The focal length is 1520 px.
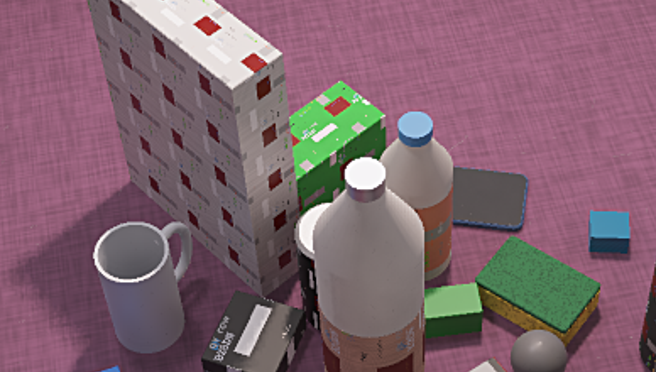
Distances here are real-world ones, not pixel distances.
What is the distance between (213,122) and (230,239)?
0.556ft

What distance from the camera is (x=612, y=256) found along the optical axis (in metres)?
1.45

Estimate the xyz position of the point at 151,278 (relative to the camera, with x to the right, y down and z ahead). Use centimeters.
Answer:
(-15.4, 8.0, 132.3)

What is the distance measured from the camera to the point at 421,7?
1.67 m

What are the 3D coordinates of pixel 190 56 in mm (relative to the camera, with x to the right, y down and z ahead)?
(-112, -105, 1233)

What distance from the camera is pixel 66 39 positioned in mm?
1664

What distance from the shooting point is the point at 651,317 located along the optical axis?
4.309 ft

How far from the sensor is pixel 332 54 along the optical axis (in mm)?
1631

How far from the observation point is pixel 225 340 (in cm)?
137.8

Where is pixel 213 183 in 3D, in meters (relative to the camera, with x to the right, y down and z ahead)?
(-0.102, -0.002, 1.360)

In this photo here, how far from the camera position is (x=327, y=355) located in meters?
1.29

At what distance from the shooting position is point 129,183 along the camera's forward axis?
153.5 centimetres

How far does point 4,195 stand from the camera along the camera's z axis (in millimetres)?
1533
